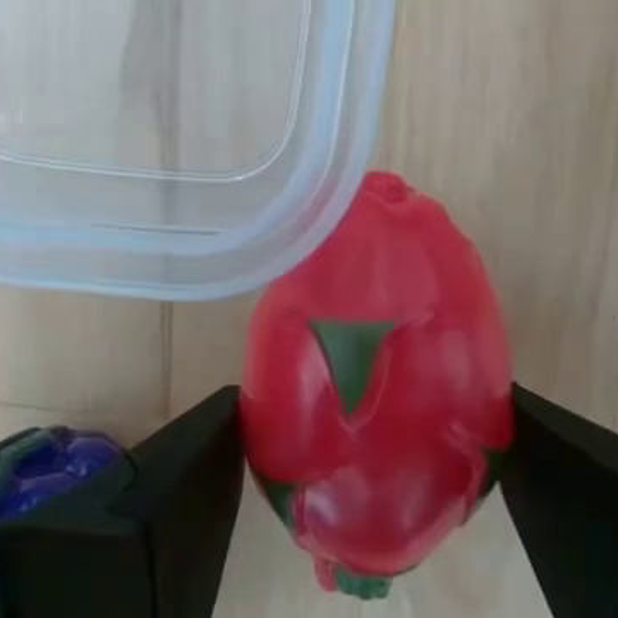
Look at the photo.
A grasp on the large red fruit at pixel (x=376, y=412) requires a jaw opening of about 4.8 centimetres.
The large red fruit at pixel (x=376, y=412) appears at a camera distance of 8.4 centimetres.
